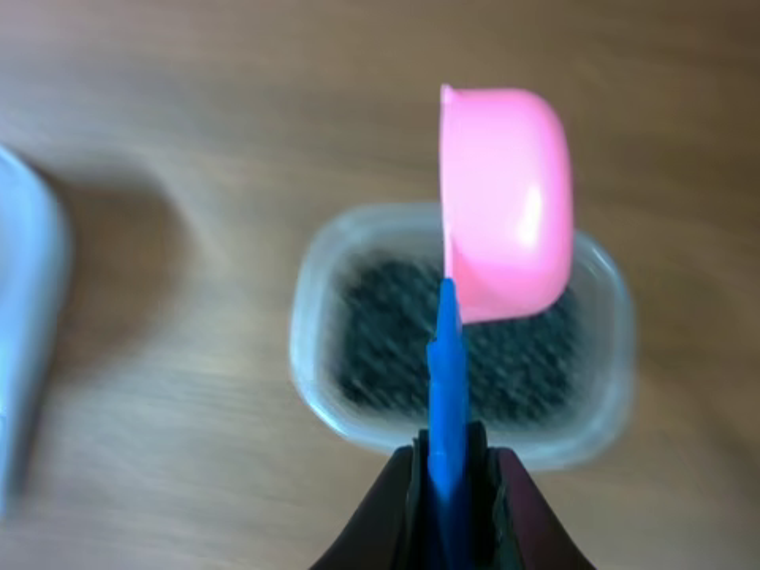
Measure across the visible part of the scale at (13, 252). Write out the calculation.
Actual span ~ 19.7 cm
Edge pixels: (12, 155), (12, 485)
Span in pixels = 485 - 155 = 330 px
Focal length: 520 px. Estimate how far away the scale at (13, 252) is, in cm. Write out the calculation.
Distance = focal length * actual span / span in pixels = 520 * 19.7 / 330 = 31.0 cm
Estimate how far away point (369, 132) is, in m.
0.35
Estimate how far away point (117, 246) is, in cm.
32.8
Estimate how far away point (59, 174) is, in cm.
33.7
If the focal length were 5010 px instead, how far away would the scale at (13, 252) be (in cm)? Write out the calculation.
Distance = focal length * actual span / span in pixels = 5010 * 19.7 / 330 = 299.1 cm
